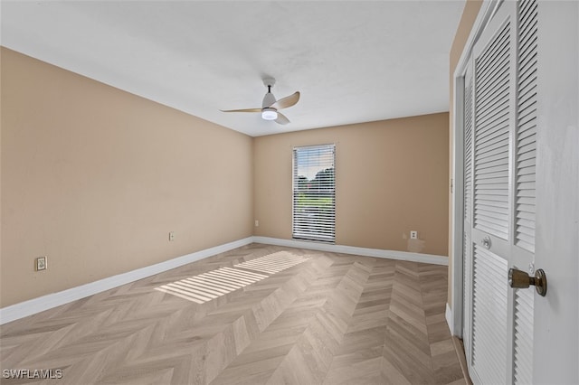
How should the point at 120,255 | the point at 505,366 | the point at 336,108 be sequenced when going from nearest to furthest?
the point at 505,366 → the point at 120,255 → the point at 336,108

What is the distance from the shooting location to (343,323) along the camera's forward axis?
86.5 inches

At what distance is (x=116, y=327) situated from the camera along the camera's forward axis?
2.15 metres

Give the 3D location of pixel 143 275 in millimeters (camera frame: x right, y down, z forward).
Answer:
(-1949, 1104, 3367)

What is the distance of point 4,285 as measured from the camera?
7.34ft

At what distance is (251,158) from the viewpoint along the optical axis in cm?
554

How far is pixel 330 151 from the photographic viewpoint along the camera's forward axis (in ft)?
15.9

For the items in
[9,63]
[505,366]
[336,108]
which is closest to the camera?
[505,366]

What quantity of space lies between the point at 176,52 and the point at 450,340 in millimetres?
3341

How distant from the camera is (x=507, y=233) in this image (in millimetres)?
1027

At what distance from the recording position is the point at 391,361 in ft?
5.65

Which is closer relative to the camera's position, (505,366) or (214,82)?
(505,366)

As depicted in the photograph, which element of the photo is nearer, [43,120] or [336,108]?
[43,120]

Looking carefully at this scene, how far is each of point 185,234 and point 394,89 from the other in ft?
11.9

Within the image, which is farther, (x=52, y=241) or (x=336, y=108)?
(x=336, y=108)

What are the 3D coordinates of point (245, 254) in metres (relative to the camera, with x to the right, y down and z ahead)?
(-0.80, 1.13, 4.59)

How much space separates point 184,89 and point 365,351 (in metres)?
3.30

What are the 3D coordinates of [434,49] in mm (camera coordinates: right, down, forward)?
(1286, -1270, 2236)

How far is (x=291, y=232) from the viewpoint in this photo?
17.3 feet

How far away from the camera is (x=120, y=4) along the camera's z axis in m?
1.74

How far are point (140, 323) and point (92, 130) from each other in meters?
2.17

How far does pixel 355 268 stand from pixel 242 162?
307cm

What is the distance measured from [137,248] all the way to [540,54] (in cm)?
392
